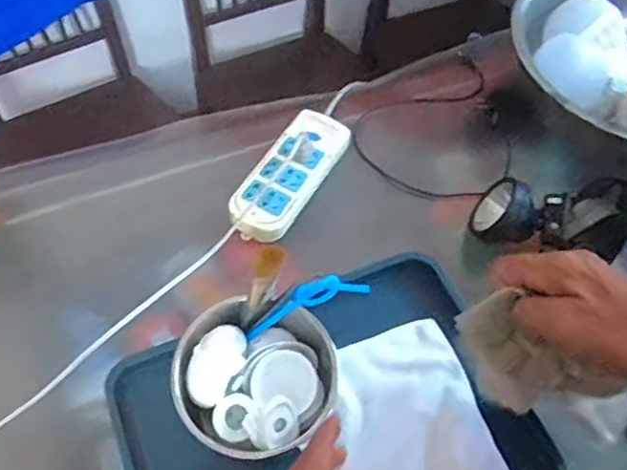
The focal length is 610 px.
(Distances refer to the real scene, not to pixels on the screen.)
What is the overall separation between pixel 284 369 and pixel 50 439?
0.976 ft

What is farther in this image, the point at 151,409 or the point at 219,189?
the point at 219,189

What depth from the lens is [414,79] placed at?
91.2 centimetres

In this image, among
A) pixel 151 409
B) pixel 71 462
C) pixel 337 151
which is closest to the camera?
pixel 151 409

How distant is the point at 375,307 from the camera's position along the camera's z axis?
713mm

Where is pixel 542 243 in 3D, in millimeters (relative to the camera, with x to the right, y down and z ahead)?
(262, 9, 717)

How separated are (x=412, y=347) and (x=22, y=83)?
1181 millimetres

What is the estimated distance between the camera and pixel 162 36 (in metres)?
1.335

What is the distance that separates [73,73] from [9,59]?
20.7 cm

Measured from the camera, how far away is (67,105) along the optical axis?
1336 millimetres

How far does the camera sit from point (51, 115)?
1.326 metres

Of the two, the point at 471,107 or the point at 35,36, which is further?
the point at 35,36

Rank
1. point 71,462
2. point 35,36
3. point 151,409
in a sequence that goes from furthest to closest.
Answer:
point 35,36 → point 71,462 → point 151,409

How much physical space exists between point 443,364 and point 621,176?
38.3cm

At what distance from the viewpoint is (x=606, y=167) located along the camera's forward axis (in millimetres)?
830

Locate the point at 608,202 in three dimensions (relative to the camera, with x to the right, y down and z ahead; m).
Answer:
(0.392, -0.044, 0.837)

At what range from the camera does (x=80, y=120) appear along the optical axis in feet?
4.432

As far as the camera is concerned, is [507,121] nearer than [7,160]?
Yes

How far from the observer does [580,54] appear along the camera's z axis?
0.806m

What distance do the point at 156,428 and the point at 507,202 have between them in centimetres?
47.6

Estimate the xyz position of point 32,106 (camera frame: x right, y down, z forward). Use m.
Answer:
(-0.687, -0.314, 1.448)

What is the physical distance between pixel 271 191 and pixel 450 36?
1020 mm

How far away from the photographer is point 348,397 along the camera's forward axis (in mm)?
641
